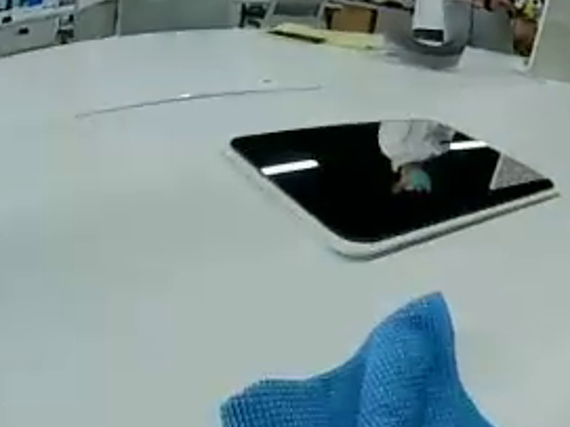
[INFO] pixel x=566, y=394-to-pixel x=350, y=80 depth gap: 44.4 cm
[INFO] true distance pixel x=148, y=373 to pixel x=350, y=80: 51.5 cm
[INFO] distance from camera to pixel x=217, y=299: 18.7 cm
[INFO] range to pixel x=148, y=373: 15.0 cm
[INFO] farther of pixel x=181, y=293 and pixel x=442, y=381: Pixel x=181, y=293
[INFO] pixel x=64, y=306 depth value: 17.8 cm
